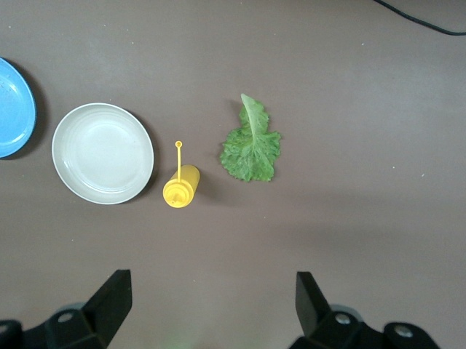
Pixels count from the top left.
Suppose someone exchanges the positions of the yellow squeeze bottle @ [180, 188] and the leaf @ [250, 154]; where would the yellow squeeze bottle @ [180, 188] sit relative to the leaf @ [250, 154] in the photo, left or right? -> right
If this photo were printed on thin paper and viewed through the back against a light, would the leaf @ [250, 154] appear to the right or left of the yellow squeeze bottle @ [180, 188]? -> left
